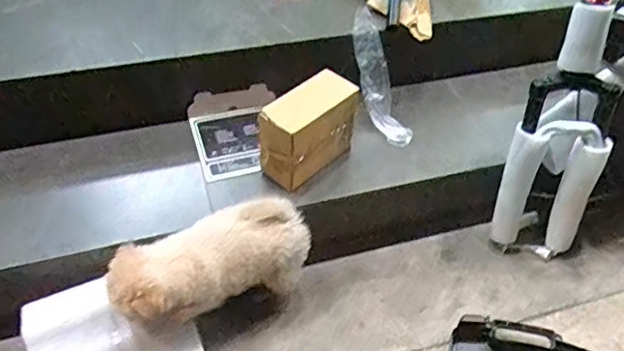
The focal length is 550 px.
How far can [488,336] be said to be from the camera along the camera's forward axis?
952mm

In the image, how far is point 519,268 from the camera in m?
1.07

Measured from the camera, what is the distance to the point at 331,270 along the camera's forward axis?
42.35 inches

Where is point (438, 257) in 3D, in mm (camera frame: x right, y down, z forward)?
(255, 166, 1086)

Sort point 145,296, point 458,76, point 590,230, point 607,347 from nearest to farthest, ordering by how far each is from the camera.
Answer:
point 145,296, point 607,347, point 590,230, point 458,76

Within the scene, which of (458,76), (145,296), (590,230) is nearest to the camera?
(145,296)

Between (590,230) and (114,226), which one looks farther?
(590,230)

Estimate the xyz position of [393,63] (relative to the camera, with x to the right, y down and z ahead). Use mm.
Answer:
(173, -237, 1154)

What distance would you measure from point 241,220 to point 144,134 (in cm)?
37.5

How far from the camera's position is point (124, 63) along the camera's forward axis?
1069 millimetres

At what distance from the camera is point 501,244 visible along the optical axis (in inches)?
42.92

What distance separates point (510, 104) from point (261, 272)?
632mm

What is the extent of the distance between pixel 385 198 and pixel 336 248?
140mm

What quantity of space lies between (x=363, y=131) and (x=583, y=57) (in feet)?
1.37

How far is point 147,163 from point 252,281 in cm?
37.9

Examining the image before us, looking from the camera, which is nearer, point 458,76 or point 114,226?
point 114,226

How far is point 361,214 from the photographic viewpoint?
1073 mm

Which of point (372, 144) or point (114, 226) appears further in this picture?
point (372, 144)

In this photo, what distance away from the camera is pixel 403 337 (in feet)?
3.21

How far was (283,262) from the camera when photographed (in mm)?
901

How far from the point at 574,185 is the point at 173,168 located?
0.76 metres

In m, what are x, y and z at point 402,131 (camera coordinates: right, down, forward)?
(0.184, -0.088, 1.106)

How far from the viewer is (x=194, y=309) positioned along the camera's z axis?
88.0 cm
